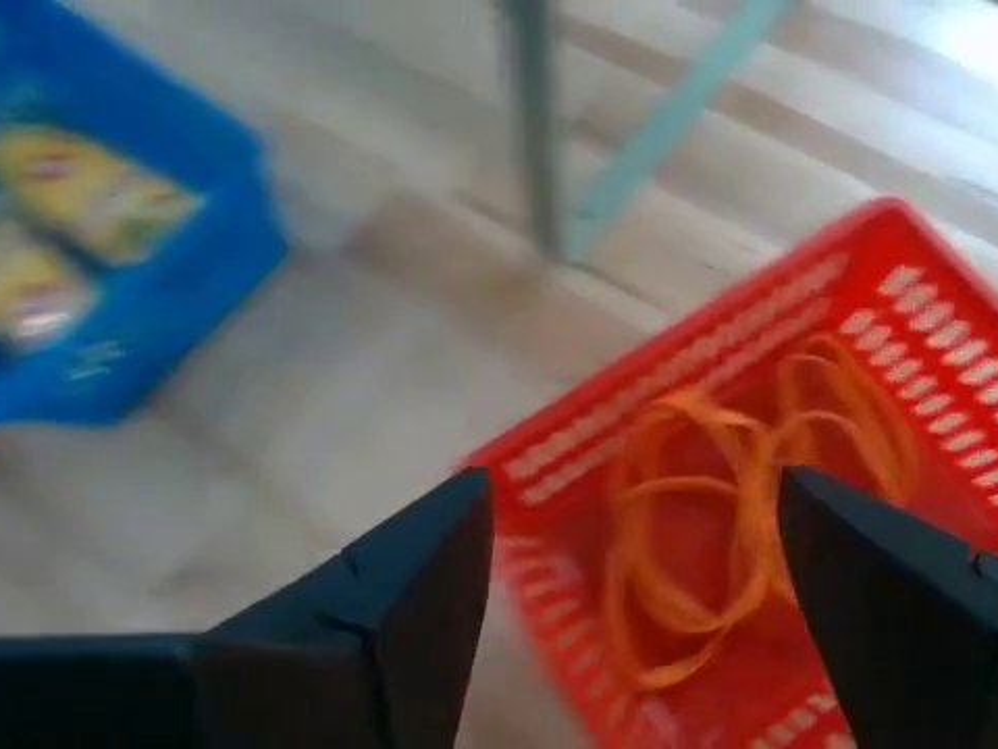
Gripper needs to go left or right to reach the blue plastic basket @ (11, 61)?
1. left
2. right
1

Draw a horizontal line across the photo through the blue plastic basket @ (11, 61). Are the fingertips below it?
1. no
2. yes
2

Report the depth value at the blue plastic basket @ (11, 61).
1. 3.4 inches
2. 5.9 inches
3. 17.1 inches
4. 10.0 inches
4

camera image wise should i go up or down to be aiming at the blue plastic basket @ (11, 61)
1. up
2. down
1

